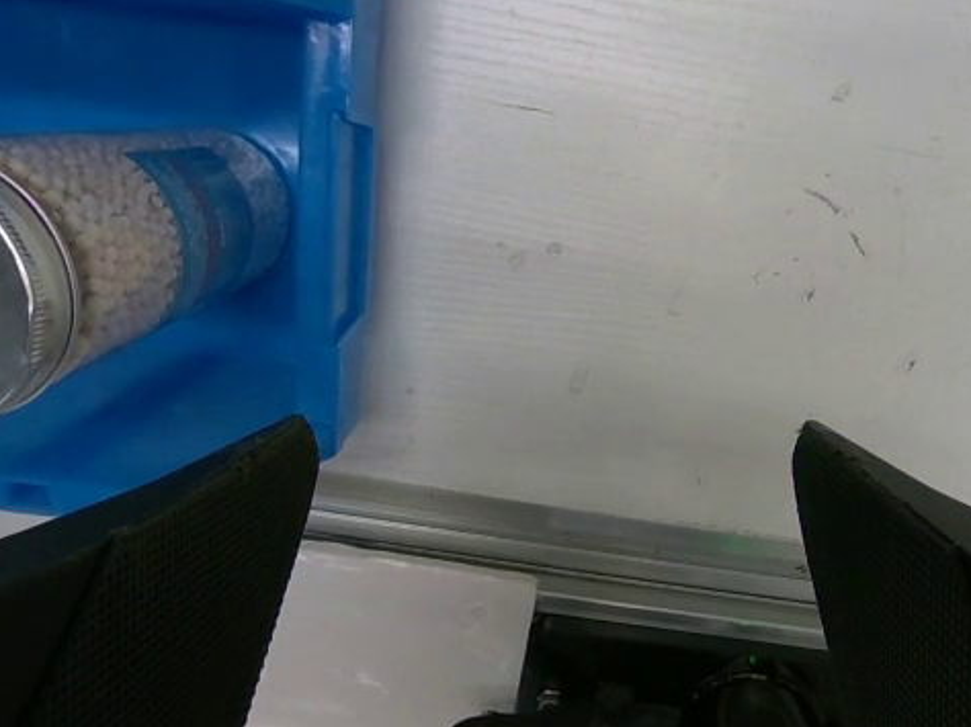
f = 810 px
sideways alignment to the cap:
107 millimeters to the left.
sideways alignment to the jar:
103 millimeters to the left.
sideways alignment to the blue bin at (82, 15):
173 millimeters to the left.
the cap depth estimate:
155 millimeters.
